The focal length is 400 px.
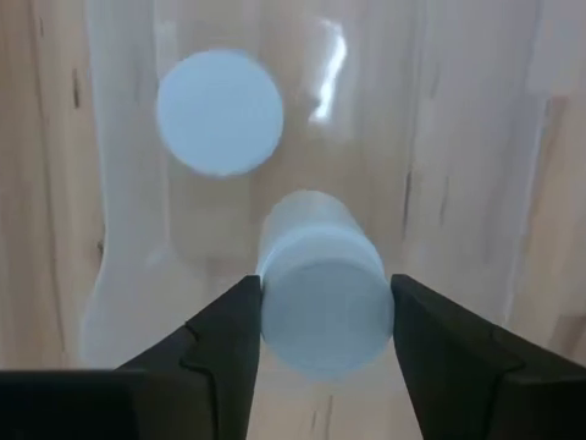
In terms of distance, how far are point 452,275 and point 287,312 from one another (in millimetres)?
142

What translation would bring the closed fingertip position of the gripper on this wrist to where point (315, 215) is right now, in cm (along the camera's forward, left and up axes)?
(2.2, 0.2, 2.1)

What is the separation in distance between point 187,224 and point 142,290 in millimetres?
43

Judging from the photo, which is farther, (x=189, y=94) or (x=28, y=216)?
(x=28, y=216)

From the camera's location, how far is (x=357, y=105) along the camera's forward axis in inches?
7.43

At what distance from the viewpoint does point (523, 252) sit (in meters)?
0.214

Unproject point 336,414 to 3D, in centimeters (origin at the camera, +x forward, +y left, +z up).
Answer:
(23.1, -2.5, -11.4)

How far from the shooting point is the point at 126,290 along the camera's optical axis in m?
0.203

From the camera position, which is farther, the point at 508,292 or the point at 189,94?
the point at 508,292

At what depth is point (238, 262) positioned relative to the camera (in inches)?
8.02

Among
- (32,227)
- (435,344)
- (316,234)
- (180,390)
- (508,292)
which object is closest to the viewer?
(180,390)

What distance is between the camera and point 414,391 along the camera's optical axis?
88 mm

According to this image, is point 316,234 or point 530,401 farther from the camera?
point 316,234

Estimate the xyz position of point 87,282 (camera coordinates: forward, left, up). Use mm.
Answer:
(201, 105, -32)

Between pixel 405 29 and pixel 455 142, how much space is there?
0.058 metres

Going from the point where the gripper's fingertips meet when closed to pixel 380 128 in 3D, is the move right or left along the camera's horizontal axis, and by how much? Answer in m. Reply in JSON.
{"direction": "right", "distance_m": 0.033}

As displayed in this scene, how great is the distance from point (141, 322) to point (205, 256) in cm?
5.1

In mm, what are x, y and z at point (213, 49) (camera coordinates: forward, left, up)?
(178, 36, 77)

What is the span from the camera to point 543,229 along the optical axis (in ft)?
0.693

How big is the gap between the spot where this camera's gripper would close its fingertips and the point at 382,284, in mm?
16

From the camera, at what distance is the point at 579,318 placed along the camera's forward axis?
226 millimetres

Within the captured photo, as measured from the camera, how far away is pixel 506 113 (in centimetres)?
19.5

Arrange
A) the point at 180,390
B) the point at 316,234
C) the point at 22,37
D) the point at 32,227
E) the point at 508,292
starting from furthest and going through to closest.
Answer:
1. the point at 508,292
2. the point at 32,227
3. the point at 22,37
4. the point at 316,234
5. the point at 180,390

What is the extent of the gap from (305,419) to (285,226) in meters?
0.153

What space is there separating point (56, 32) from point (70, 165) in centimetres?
5.8

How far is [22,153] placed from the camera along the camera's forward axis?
18.3 cm

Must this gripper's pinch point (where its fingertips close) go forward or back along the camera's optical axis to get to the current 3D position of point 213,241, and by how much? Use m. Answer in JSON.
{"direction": "forward", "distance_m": 0.091}
